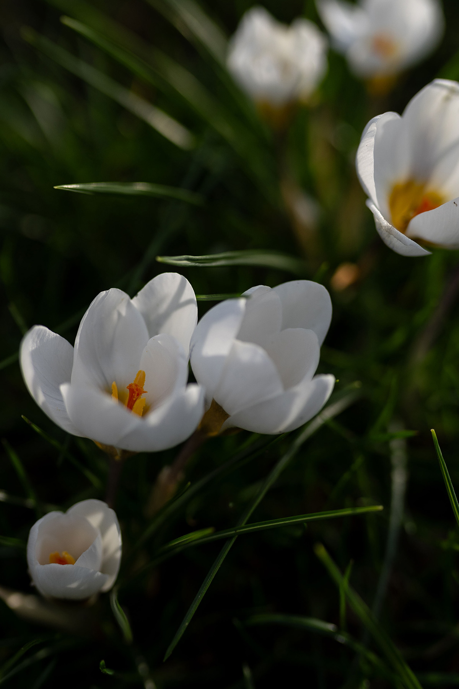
Input: From this vantage point, how far off is the crocus bud @ (263, 358), in cm? Roughly is fine.
Output: roughly 19 centimetres
Input: How wide does the crocus bud @ (263, 358) measure, in cm? Roughly is fine.
Output: roughly 4 centimetres
Input: Confirm or deny: the white flower cup @ (122, 369) is wider than 2.2 centimetres.
Output: yes
Input: Of the white petal @ (285, 408) and the white flower cup @ (122, 369), which one is farther from the camera?
Output: the white flower cup
